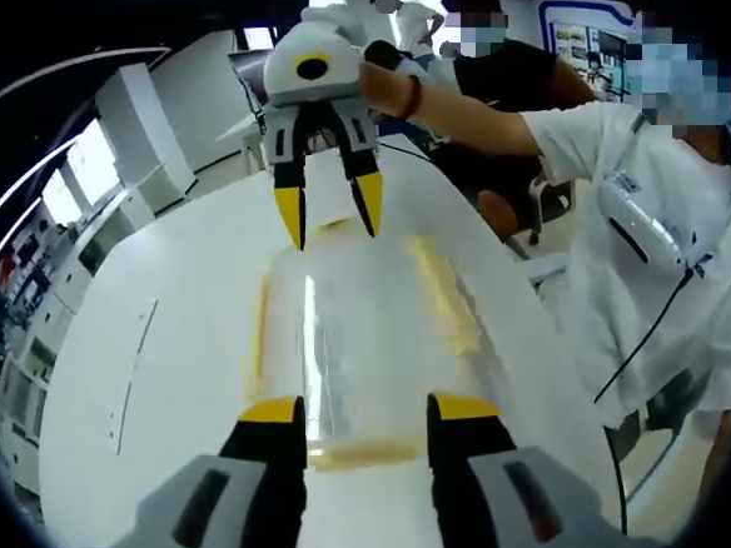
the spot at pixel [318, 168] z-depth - 0.59 metres
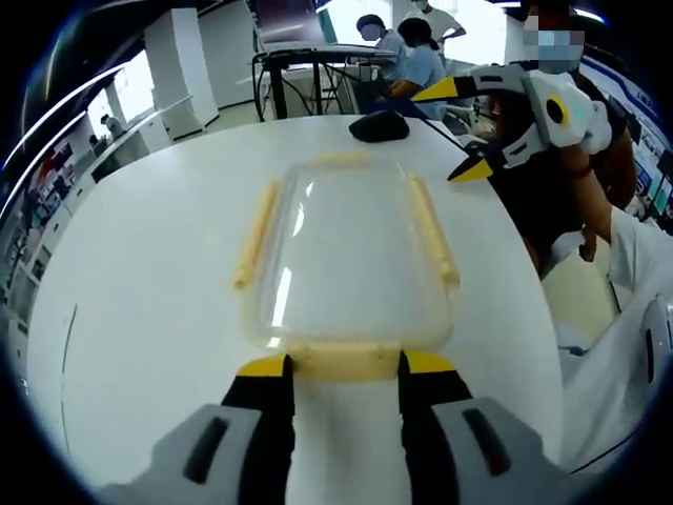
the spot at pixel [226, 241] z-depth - 0.18 metres
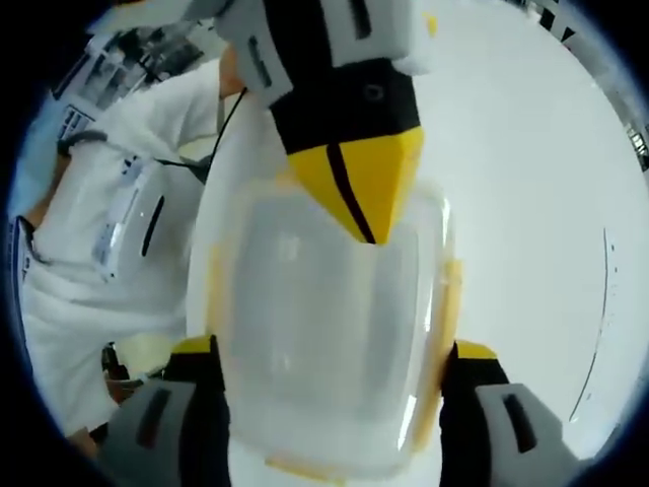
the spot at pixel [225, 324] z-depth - 0.20 metres
